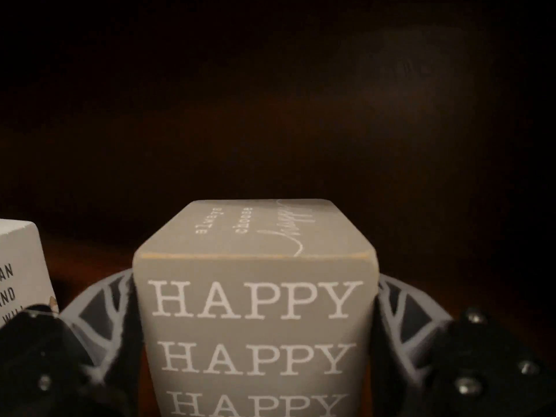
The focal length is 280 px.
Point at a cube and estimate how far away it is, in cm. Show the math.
Position in the image: (257, 293)
Endpoints: (141, 316), (371, 315)
Size in the image = √((371 - 141)² + (316 - 315)²) = 230 px
Actual size ≈ 7.4 cm
Distance from the camera = focal length × actual size / size in the image = 280 × 7.4 / 230 = 9.0 cm
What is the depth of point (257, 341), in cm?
8.8
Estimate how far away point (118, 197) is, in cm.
39.3
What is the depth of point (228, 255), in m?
0.08
